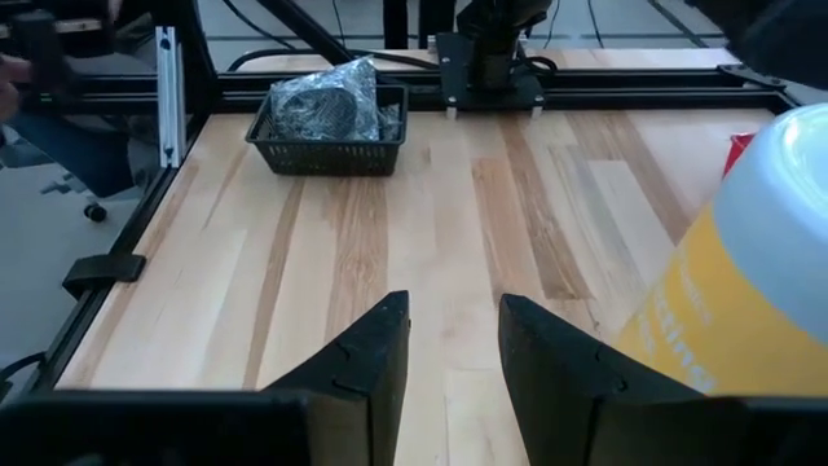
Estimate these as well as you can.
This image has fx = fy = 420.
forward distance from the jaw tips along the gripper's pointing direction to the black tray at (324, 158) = 0.33 meters
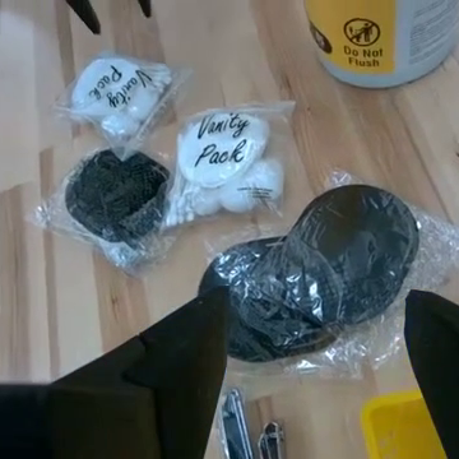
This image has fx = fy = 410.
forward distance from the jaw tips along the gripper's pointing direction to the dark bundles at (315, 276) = 0.13 meters
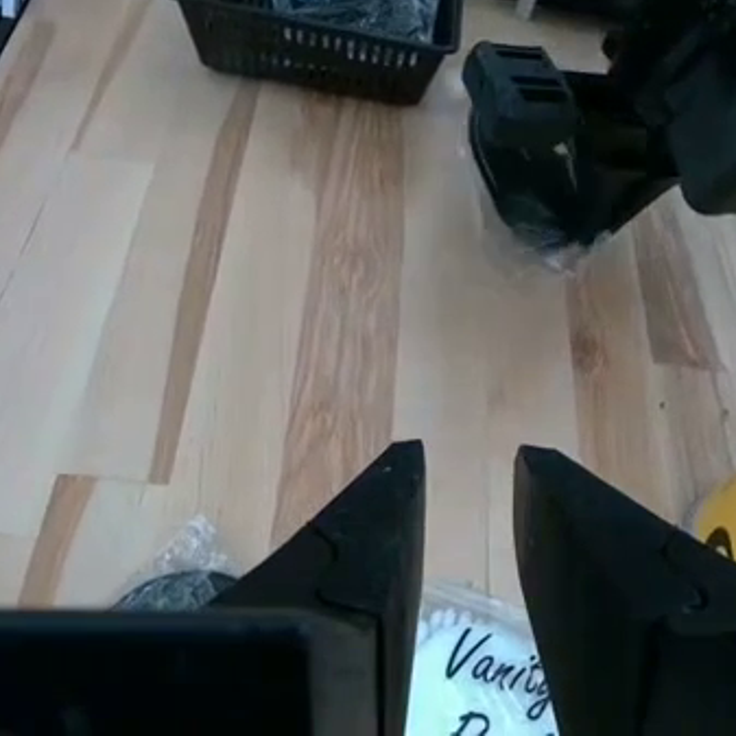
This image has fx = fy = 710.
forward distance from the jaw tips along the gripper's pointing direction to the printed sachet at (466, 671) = 0.10 meters
